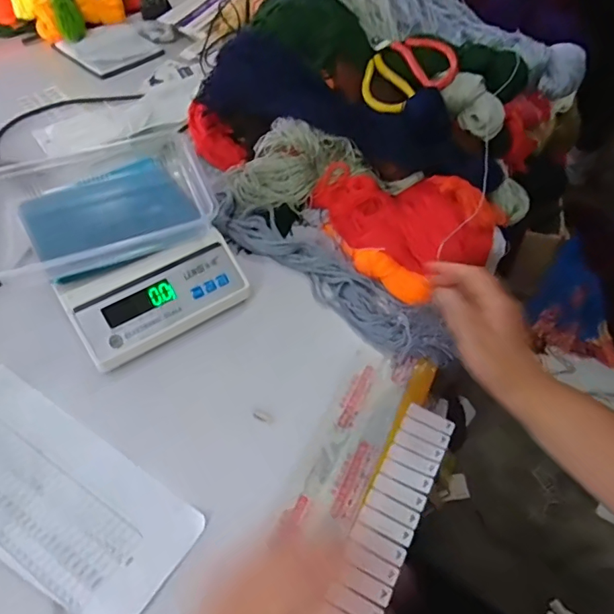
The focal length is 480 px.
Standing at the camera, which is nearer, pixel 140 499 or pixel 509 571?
pixel 140 499

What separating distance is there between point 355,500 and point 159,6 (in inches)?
37.64

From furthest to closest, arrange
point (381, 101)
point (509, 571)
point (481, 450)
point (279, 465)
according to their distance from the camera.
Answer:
1. point (481, 450)
2. point (509, 571)
3. point (381, 101)
4. point (279, 465)

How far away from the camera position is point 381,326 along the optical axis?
54.3 centimetres

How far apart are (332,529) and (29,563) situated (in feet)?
0.850

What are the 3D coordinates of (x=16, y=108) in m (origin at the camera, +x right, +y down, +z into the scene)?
(-0.493, -0.337, 0.817)

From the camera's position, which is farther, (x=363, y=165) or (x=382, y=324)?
(x=363, y=165)

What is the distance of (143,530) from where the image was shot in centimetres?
42.5

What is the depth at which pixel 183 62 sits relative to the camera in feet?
2.933

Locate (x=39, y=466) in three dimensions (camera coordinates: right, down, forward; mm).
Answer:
(-255, 152, 457)

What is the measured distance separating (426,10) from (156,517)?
27.26 inches

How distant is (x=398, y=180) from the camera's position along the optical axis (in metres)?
0.609

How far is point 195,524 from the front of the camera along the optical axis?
16.87 inches

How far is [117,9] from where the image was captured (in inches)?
37.65

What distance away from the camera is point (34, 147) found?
742 millimetres

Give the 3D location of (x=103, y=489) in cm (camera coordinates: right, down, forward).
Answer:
(-18.9, 16.9, 44.5)

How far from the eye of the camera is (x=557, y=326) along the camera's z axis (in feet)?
4.108

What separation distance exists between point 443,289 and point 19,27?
1010mm

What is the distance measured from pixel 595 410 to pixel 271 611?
0.313 meters

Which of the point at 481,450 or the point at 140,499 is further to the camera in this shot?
the point at 481,450

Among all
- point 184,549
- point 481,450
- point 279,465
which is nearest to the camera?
point 184,549

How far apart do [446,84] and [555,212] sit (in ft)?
1.735

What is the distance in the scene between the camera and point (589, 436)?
0.388 m
